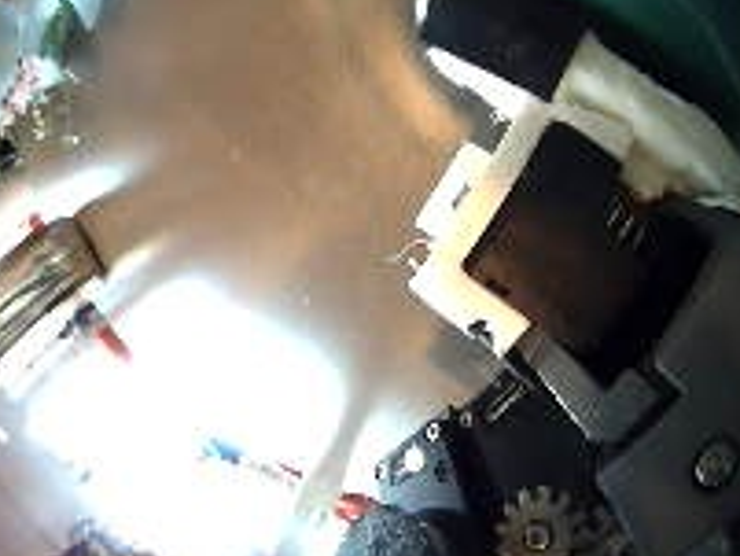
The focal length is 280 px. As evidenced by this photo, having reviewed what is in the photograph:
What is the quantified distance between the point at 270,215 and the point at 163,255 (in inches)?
3.95

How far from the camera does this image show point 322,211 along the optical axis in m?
0.083

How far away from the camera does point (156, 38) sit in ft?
0.195

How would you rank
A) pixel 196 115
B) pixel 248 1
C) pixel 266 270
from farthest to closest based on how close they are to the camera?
pixel 266 270, pixel 196 115, pixel 248 1

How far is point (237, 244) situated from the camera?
10.8 cm

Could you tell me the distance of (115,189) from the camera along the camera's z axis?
0.124 meters

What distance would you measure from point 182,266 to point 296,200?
10.0 cm

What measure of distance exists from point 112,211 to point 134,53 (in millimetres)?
121

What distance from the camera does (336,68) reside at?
2.16 inches

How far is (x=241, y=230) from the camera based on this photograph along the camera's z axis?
102mm

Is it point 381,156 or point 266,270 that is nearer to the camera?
point 381,156

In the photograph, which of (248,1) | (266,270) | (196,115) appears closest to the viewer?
(248,1)

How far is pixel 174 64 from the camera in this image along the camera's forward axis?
2.56 inches

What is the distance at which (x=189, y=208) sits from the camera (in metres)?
0.106

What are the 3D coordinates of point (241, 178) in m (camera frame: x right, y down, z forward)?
(-0.045, -0.034, 0.087)

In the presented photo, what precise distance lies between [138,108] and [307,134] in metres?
0.090

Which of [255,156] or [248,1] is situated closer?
[248,1]

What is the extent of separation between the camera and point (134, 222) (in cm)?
13.5

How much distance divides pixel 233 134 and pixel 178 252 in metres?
0.087

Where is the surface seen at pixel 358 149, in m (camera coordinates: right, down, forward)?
(-0.003, -0.033, 0.067)

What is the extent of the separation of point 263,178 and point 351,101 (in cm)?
4.0

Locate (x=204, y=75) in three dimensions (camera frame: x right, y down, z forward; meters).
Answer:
(-0.053, -0.063, 0.065)

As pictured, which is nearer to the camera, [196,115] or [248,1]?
[248,1]
